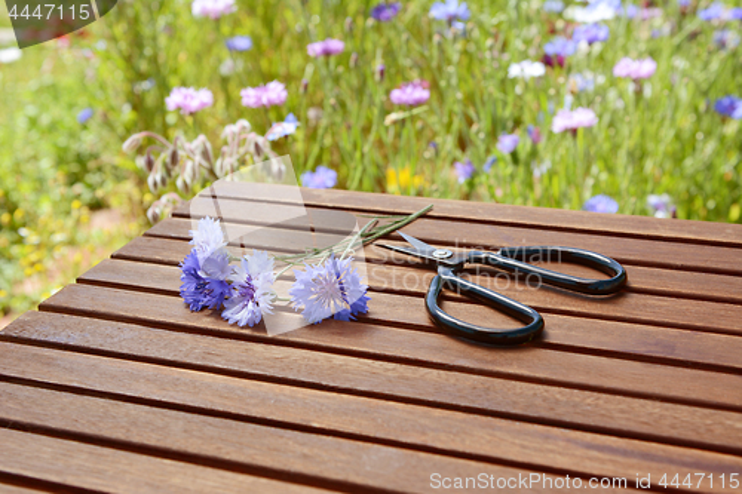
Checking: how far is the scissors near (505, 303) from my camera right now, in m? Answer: 0.557m
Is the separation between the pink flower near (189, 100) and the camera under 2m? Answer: yes
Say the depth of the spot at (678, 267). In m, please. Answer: 0.606m
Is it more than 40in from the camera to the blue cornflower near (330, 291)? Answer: no
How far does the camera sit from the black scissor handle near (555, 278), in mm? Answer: 582mm
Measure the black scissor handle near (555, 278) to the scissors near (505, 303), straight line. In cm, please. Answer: 4.5cm
